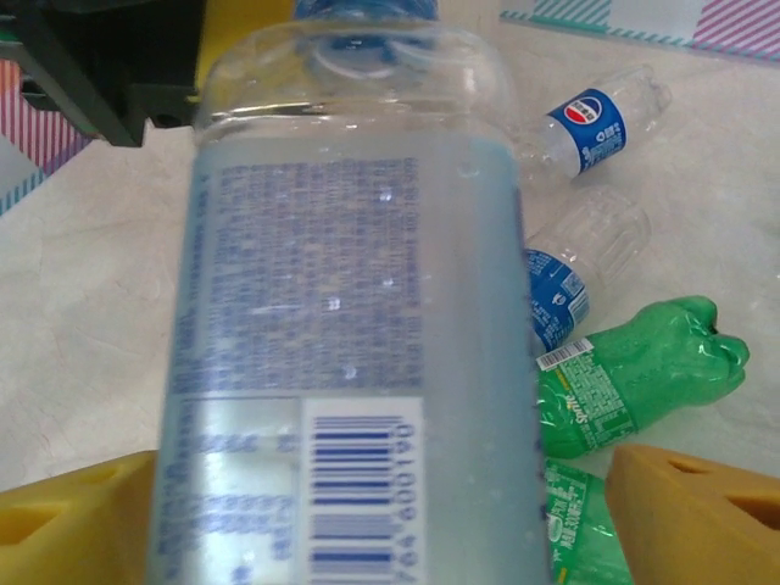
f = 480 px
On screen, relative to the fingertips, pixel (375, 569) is lower.
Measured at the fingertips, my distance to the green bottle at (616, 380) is 0.201 m.
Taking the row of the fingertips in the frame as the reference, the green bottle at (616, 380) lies above it.
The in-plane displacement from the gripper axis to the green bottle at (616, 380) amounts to 0.121 m right and 0.080 m down.
